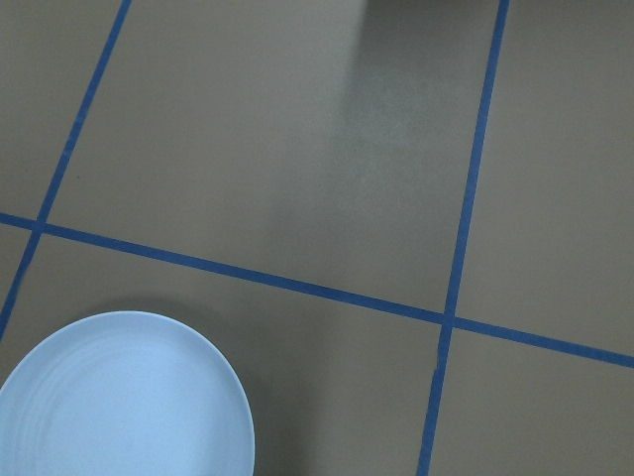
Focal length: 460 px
From the point at column 84, row 296, how far is the point at column 434, row 148, in mm? No need to be exact.
Answer: 368
How much distance separates the camera from the point at column 77, row 304, in mm? No need to be exact.
Answer: 431
Is the point at column 245, row 453 nearer to the point the photo was taken from than the point at column 115, row 139? Yes or no?
Answer: yes
The point at column 264, row 434 — depth, in mm? No need to be exact.
Answer: 404
For this image, determine the depth of the point at column 399, row 155. Give it in mm. No need to be exact.
Answer: 459
